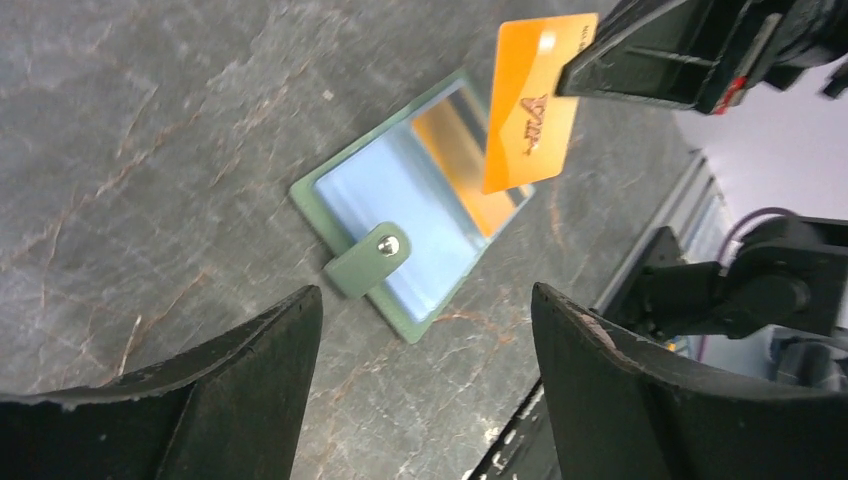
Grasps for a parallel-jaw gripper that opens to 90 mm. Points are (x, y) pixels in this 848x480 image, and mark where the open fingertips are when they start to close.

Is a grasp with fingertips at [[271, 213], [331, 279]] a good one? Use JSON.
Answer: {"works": false, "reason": "finger_hits_object"}

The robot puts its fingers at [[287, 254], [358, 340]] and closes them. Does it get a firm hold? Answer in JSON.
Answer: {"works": false, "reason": "misses"}

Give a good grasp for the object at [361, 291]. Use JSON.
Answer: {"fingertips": [[334, 226], [390, 290]]}

